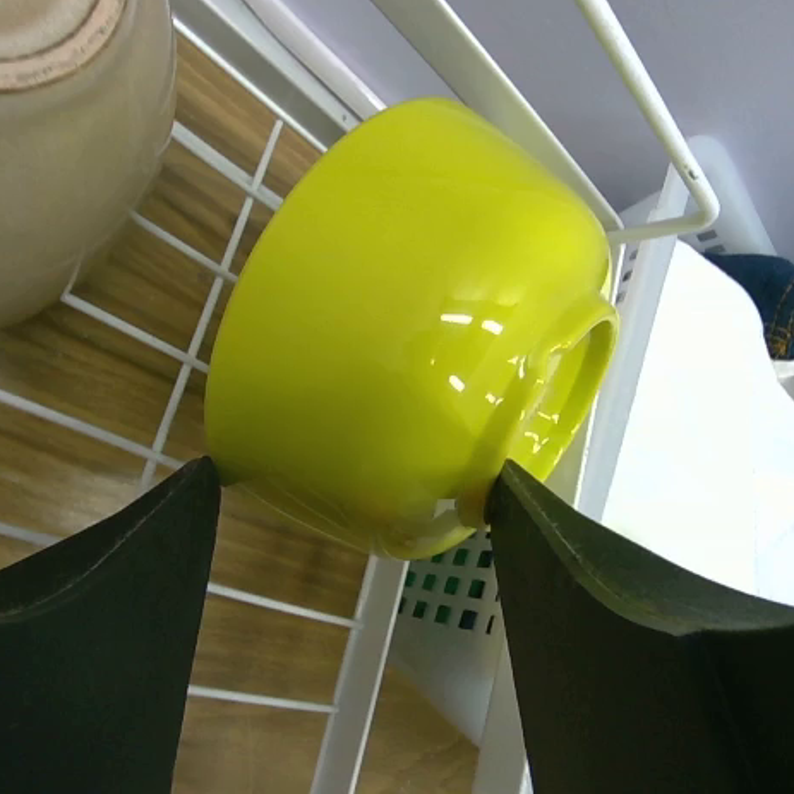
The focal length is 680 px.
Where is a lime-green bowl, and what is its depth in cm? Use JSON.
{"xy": [393, 314], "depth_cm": 11.8}
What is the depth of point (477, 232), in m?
0.122
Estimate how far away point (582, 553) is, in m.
0.091
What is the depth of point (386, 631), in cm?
20.8
